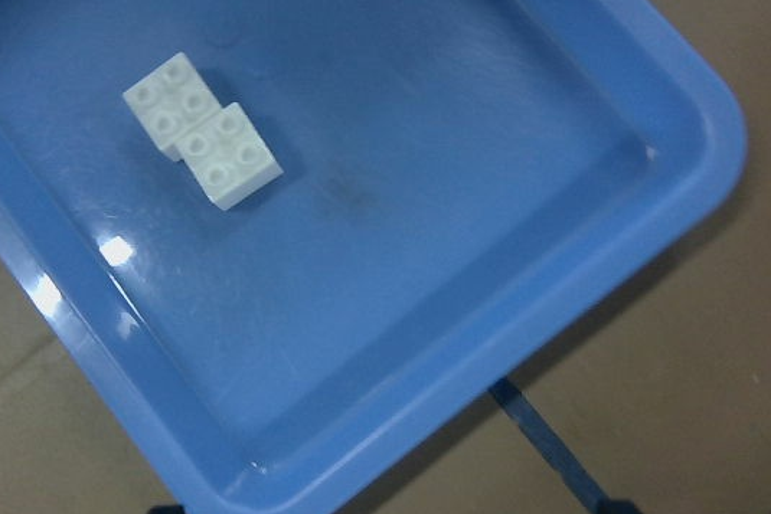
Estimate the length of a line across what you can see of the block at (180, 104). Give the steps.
Physical span ≈ 3.1 cm
Edge pixels: (146, 129), (205, 86)
Apparent span = √((205 − 146)² + (129 − 86)²) = 73 px
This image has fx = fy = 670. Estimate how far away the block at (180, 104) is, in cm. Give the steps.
Distance = focal length × physical span ÷ apparent span = 670 × 3.1 ÷ 73 = 28.5 cm
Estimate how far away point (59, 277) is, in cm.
27.7
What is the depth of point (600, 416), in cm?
27.4
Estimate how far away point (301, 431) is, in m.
0.29
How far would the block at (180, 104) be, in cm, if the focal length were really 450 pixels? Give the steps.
Distance = focal length × physical span ÷ apparent span = 450 × 3.1 ÷ 73 = 19.1 cm
